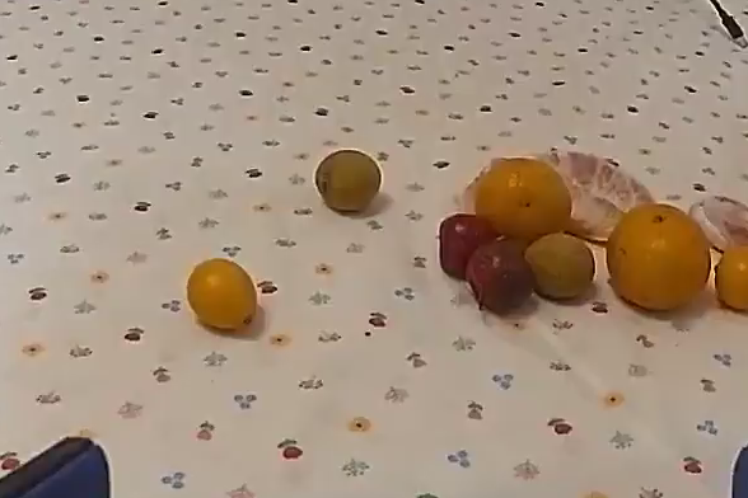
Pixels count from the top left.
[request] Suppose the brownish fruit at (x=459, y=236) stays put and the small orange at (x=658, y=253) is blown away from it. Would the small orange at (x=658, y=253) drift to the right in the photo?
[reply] yes
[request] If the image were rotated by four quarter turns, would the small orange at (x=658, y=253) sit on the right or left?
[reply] right
